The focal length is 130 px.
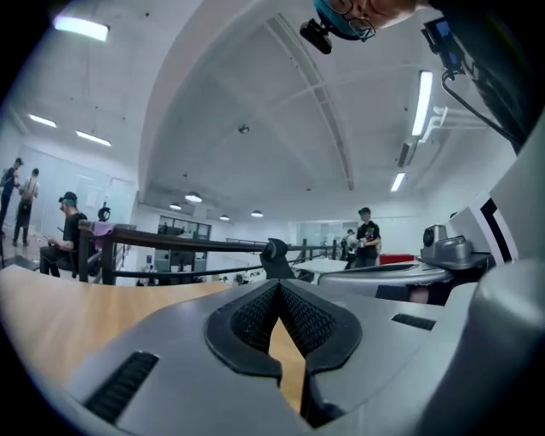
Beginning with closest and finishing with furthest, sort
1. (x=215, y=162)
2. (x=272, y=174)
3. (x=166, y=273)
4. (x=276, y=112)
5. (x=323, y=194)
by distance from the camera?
(x=166, y=273) → (x=276, y=112) → (x=215, y=162) → (x=272, y=174) → (x=323, y=194)

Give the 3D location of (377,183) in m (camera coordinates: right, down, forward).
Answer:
(3.856, -1.268, 4.013)

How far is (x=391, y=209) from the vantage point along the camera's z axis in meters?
3.757

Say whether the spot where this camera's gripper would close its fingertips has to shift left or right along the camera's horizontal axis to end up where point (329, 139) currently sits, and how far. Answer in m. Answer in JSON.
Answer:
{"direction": "right", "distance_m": 1.267}

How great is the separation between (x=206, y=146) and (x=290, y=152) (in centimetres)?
229.5

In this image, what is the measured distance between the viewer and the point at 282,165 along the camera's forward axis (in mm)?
3784

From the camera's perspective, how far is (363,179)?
3.953 meters

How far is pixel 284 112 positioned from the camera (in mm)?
2070

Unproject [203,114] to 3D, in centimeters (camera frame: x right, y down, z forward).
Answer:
(-147.4, -212.6, 203.4)

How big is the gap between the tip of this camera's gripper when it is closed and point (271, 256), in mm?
813

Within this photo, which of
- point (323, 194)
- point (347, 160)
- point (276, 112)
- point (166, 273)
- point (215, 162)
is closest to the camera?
point (166, 273)

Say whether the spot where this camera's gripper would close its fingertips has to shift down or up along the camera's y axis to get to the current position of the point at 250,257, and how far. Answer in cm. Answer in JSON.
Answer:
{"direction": "down", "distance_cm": 200.7}

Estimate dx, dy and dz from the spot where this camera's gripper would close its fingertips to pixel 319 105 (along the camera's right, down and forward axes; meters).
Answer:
(0.755, -1.980, 1.616)

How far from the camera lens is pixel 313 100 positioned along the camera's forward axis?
1730mm

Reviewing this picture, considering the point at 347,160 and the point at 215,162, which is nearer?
the point at 347,160

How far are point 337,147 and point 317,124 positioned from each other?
0.812 metres

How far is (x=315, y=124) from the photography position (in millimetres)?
2266

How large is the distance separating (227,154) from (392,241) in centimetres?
609.2

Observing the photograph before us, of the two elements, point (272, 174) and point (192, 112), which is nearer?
point (192, 112)

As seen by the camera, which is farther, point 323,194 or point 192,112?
point 323,194

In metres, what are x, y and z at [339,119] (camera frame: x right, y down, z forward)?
(1.261, -1.923, 2.017)

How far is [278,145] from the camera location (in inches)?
116.85

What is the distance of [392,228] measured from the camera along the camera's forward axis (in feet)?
11.974

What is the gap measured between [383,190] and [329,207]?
227.3 centimetres

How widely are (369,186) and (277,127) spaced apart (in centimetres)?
417.0

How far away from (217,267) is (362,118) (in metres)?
8.075

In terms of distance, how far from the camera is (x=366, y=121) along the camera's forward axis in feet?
6.164
